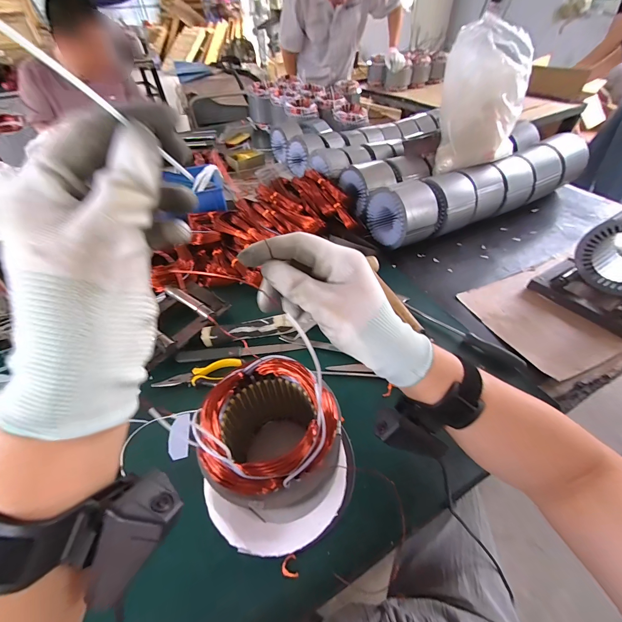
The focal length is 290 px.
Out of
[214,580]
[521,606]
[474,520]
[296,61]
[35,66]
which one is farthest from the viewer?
[296,61]

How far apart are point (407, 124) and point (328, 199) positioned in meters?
0.717

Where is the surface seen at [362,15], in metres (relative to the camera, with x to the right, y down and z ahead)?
(0.307, -1.763, 1.728)

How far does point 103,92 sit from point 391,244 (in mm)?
1714

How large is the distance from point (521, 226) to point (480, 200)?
156 millimetres

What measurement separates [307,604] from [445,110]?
1106mm

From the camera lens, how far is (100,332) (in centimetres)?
13.4

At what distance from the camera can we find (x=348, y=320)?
0.213 m

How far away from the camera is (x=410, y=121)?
120.0 centimetres

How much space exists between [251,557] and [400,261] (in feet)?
2.194

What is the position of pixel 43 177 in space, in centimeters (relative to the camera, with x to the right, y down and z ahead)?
(-12.5, -6.2, 13.6)

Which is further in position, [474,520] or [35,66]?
[35,66]

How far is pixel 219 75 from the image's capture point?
1.877m

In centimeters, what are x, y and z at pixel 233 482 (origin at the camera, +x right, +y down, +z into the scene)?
(-7.3, 16.0, 27.1)

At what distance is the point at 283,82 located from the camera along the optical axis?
1.530 m

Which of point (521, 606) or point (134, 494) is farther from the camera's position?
point (521, 606)

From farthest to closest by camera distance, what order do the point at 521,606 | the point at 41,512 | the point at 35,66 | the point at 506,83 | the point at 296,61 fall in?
the point at 296,61 → the point at 35,66 → the point at 521,606 → the point at 506,83 → the point at 41,512

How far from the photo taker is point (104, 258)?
0.130 m

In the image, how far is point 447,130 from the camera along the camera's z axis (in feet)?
2.679

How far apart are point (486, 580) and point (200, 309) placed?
2.227 feet

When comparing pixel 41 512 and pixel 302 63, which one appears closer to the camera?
pixel 41 512

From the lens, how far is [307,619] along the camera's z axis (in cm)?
50.6

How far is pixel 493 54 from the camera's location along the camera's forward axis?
0.747 metres
